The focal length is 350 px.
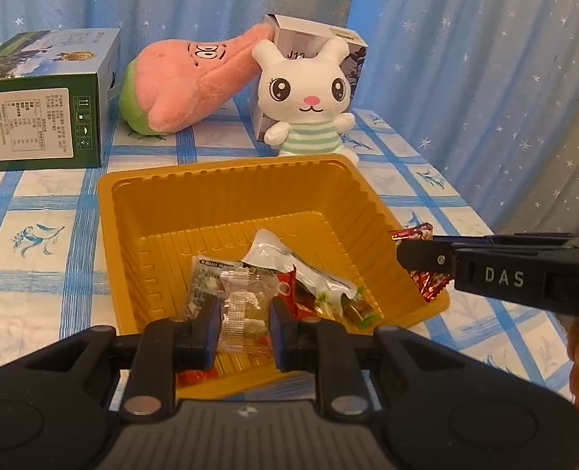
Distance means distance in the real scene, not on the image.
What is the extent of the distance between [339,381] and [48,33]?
0.648 m

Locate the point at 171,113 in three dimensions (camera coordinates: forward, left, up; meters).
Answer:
(0.396, 0.142, 0.149)

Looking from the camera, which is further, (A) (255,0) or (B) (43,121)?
(A) (255,0)

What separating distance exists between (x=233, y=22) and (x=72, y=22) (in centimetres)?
34.3

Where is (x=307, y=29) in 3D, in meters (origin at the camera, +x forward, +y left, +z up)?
(0.431, -0.032, 0.283)

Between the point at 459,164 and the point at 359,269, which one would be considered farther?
the point at 459,164

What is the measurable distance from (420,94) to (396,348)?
773mm

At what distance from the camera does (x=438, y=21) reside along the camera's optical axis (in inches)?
23.38

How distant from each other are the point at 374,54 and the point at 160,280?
0.651m

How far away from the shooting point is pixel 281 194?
1.266 feet

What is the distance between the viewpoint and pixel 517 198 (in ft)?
3.272

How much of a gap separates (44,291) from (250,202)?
22.6cm

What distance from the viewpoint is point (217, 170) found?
33.0 cm

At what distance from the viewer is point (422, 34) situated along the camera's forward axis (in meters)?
0.636

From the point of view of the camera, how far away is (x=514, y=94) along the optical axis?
729 mm

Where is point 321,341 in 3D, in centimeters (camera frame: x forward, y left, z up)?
(9.2, -0.9, -2.8)

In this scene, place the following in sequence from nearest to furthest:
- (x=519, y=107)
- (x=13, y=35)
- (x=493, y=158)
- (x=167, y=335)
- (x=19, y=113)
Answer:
(x=167, y=335) → (x=19, y=113) → (x=13, y=35) → (x=519, y=107) → (x=493, y=158)

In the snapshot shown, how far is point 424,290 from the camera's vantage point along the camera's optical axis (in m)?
0.211

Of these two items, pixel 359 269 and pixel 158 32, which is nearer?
pixel 359 269

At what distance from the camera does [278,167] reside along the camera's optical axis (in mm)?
363

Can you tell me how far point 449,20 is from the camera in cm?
57.9

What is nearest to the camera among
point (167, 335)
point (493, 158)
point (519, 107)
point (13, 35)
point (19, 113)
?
point (167, 335)

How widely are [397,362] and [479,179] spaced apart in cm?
102.5
